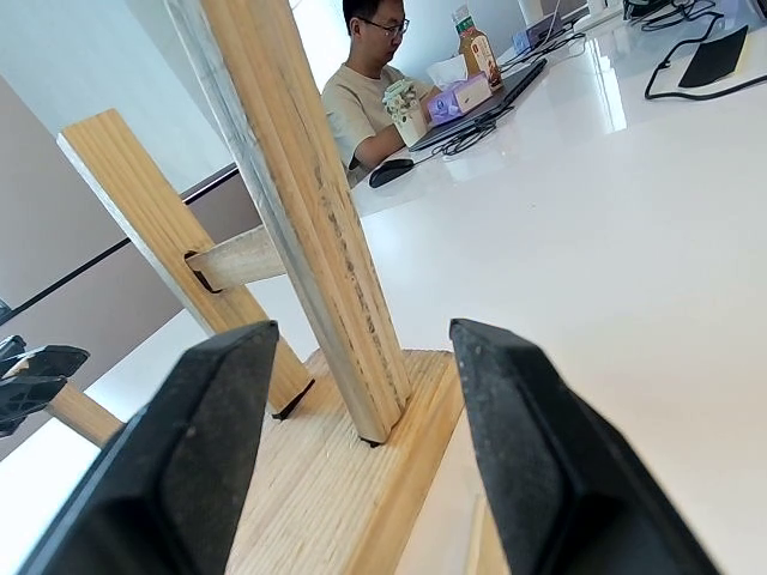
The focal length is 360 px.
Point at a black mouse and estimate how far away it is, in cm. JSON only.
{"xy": [390, 170], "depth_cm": 79.2}
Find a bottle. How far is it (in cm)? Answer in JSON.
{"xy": [475, 47], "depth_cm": 81.2}
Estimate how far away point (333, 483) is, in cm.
17.7
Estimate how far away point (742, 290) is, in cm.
16.7
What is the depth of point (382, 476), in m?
0.167
